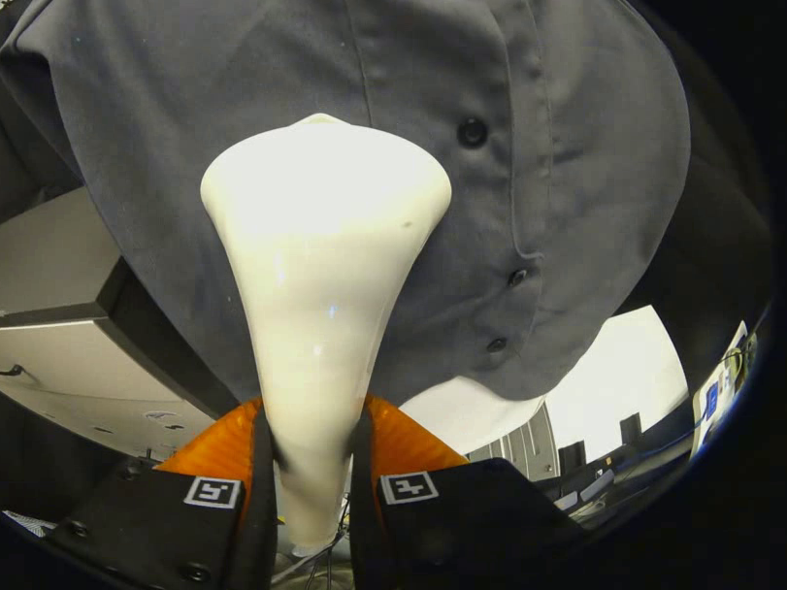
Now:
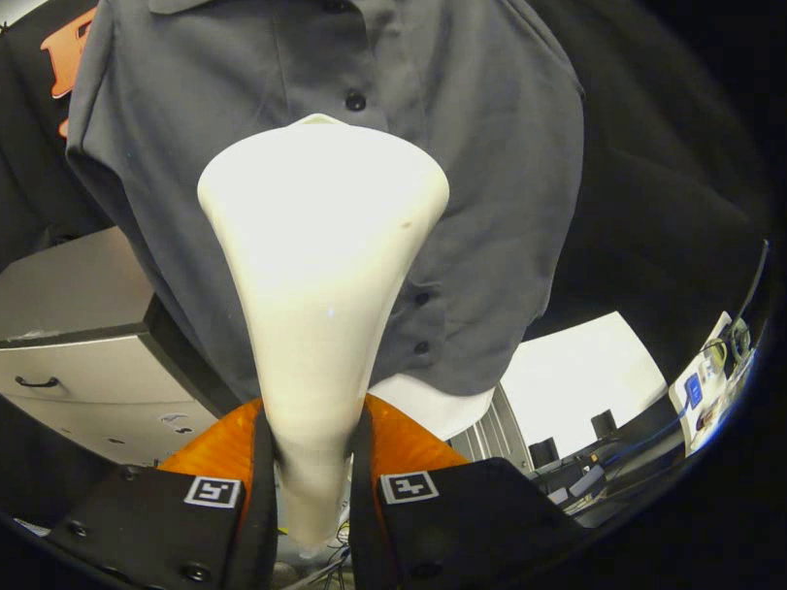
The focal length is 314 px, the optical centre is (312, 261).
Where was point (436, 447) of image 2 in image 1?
on the gripper
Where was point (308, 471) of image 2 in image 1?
moved
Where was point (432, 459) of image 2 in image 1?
on the gripper
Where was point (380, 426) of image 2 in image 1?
on the gripper
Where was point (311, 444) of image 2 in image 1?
moved
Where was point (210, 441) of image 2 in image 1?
on the gripper
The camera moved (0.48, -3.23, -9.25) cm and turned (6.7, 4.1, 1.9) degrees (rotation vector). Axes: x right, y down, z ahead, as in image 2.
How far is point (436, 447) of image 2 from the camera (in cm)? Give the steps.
Match in image 1: it moves with the camera, so can't triangulate
Depth by eye ≈ 7.9 cm
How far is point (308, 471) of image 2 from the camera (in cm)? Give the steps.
Match in image 1: it moved, so can't triangulate
Depth by eye ≈ 9.6 cm
